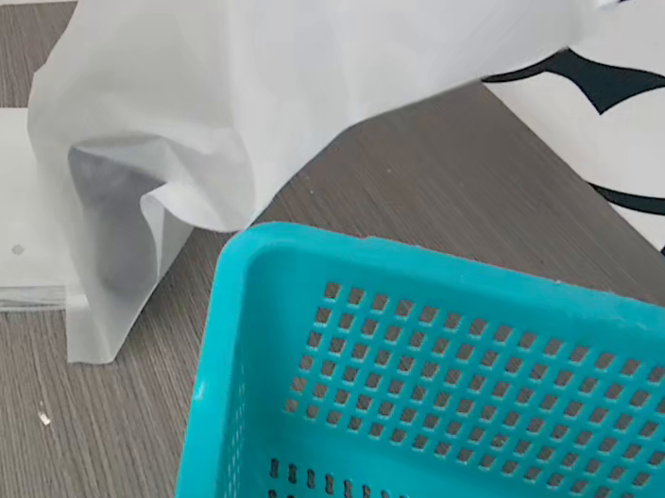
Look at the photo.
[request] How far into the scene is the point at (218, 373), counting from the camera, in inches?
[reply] 9.0 in.
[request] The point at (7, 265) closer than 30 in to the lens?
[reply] yes
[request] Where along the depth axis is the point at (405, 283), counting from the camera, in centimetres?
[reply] 29.9 cm from the camera.
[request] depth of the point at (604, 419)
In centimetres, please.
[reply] About 33.9 cm from the camera.
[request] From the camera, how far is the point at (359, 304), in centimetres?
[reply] Estimated at 30.3 cm.
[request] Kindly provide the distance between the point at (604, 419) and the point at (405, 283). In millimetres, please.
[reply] ~109 mm
